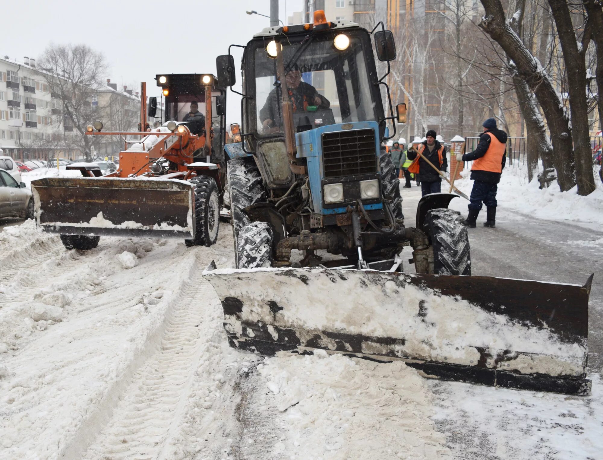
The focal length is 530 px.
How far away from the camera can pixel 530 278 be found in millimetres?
6031

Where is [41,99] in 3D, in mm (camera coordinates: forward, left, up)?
(74875, 36723, 18415)

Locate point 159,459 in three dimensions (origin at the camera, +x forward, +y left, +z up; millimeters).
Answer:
(2738, 733, -1184)

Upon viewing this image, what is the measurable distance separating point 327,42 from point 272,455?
405cm

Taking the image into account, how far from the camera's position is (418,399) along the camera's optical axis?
11.0 feet

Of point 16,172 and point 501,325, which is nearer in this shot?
point 501,325

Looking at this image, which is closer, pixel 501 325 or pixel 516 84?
pixel 501 325

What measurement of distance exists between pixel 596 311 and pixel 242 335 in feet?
10.7

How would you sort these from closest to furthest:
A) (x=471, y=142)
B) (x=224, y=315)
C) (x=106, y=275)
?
(x=224, y=315) → (x=106, y=275) → (x=471, y=142)

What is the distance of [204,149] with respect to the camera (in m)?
9.52

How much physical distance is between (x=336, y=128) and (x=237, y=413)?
8.18 ft

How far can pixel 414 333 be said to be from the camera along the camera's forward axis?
3594 mm

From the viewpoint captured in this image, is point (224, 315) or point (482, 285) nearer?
point (482, 285)

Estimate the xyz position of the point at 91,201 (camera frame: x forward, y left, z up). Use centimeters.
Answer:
(716, 283, 38)

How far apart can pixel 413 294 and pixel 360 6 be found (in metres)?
67.8

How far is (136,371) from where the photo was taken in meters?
3.76

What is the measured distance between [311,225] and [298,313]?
3.65 ft

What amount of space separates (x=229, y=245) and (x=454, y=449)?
6.03m

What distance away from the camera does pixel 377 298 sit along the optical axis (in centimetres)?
362

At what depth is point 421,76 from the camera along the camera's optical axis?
37.3 metres

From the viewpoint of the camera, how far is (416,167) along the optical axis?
33.2 feet

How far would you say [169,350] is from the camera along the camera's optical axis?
420cm

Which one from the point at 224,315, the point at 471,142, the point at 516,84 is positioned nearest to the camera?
the point at 224,315
